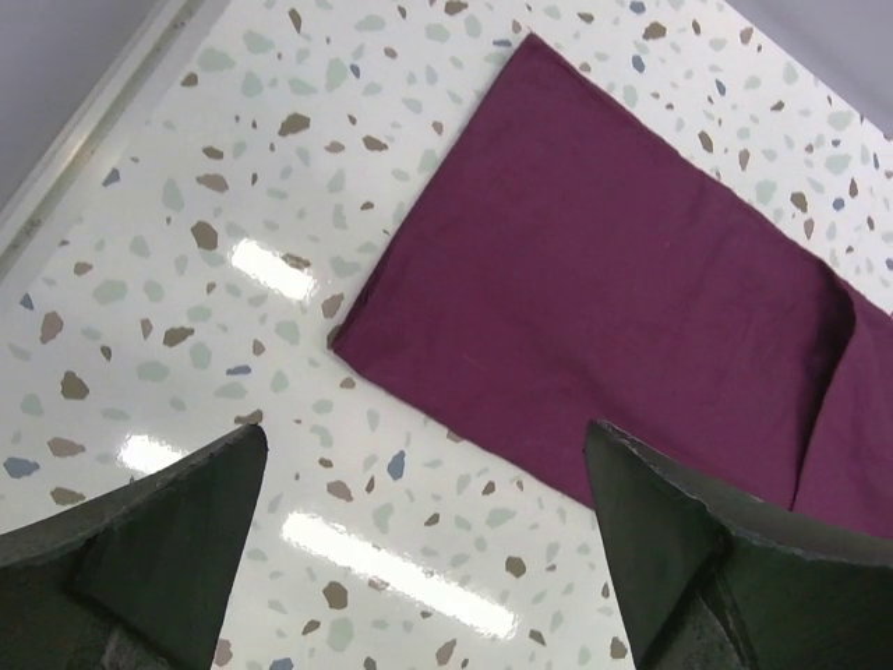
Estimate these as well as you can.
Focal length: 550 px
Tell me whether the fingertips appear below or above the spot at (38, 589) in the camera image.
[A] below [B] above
[B]
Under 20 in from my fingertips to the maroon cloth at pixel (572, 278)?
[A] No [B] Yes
[B]
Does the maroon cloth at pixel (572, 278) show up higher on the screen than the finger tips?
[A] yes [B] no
[A]
